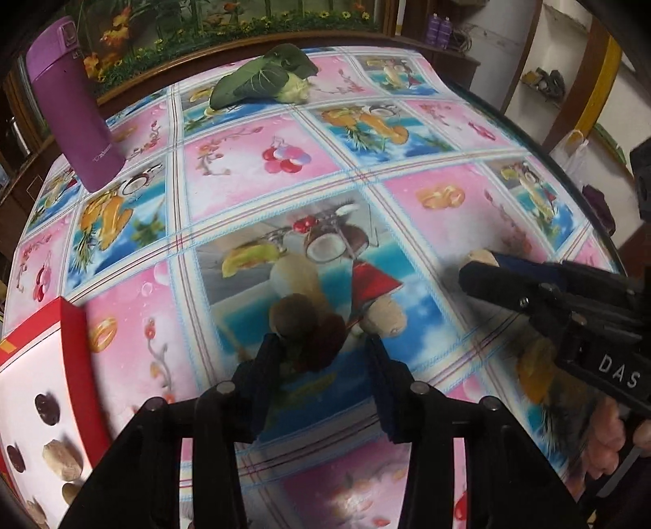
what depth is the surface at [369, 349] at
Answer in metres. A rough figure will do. 0.11 m
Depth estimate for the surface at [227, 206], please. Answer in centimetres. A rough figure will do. 17 cm
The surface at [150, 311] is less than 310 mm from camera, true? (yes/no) Yes
